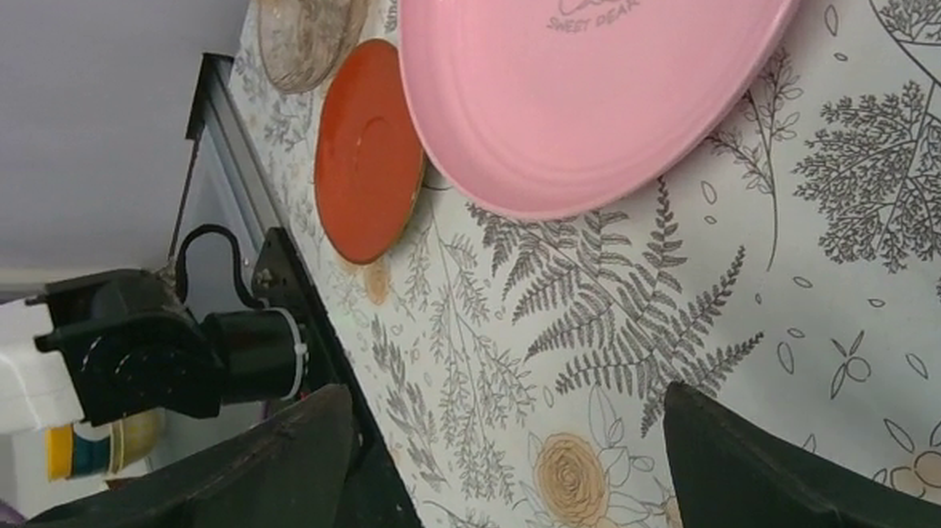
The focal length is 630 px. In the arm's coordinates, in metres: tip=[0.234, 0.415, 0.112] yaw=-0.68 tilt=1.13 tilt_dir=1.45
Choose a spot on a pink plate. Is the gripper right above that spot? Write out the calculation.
Pink plate: pixel (573, 56)
Where the gripper would land: (715, 376)
Gap right in the image ≈ -0.055 m
Gap up in the image ≈ 0.122 m
Image right, in the arm's axes = (cos(yaw), sin(yaw)) = (cos(-0.68), sin(-0.68)) = (0.778, -0.629)
Image up, in the arm's axes = (-sin(yaw), cos(yaw)) = (0.629, 0.778)
Move = gap right * image right + gap up * image up = -0.055 * (0.778, -0.629) + 0.122 * (0.629, 0.778) = (0.034, 0.130) m
New position = tip + move = (0.234, 0.415) + (0.034, 0.130) = (0.268, 0.545) m
Length of the move = sqrt(0.034^2 + 0.130^2) = 0.134 m
Lined up (within 0.02 m)? 0.134 >= 0.02, so no
